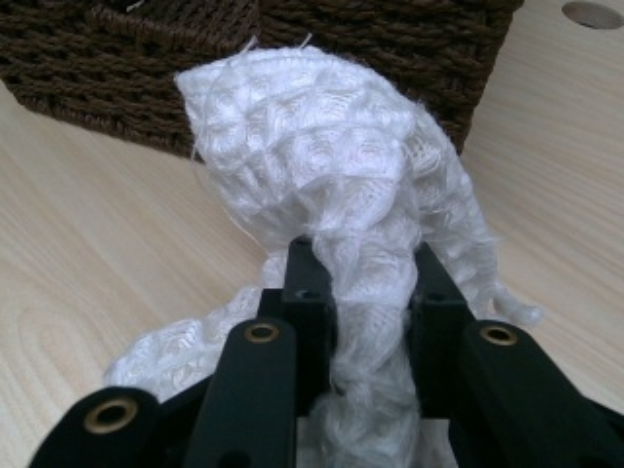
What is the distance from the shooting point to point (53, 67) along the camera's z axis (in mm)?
218

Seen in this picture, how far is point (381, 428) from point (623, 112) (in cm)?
29.8

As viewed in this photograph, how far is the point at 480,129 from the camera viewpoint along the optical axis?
0.259 metres

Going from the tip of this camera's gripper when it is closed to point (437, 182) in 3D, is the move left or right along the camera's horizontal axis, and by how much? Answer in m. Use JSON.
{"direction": "right", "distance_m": 0.020}

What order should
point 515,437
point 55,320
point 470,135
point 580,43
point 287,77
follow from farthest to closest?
point 580,43, point 470,135, point 55,320, point 287,77, point 515,437

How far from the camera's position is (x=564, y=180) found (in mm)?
235

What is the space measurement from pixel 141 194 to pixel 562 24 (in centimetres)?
35.2

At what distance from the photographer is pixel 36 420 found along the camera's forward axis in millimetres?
152

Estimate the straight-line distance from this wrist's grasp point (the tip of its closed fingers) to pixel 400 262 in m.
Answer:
0.031

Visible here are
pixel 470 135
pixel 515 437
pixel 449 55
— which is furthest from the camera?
pixel 470 135

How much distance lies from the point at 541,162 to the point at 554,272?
76mm

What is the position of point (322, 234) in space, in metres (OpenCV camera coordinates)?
(0.002, 0.000, 0.085)

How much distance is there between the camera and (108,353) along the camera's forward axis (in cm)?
16.8

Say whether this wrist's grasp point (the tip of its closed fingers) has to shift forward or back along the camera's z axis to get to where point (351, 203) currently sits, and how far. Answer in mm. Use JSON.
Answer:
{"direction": "back", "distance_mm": 28}

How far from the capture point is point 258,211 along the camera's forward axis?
0.334 feet

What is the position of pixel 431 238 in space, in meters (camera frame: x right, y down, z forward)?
(0.030, 0.001, 0.108)

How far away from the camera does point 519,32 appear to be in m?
0.333

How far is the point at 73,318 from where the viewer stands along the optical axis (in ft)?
0.579

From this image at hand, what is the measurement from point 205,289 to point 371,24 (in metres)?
0.125

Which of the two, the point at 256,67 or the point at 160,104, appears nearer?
the point at 256,67

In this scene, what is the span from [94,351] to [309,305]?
0.131 m

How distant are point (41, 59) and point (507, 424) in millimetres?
258

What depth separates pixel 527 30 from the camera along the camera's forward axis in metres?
0.336

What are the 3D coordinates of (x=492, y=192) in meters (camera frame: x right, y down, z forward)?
(0.097, -0.023, 0.228)

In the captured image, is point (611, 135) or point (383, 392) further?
point (611, 135)

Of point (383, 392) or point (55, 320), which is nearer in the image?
point (383, 392)

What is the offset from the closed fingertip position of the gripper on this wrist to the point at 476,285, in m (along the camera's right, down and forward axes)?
(0.040, 0.009, 0.013)
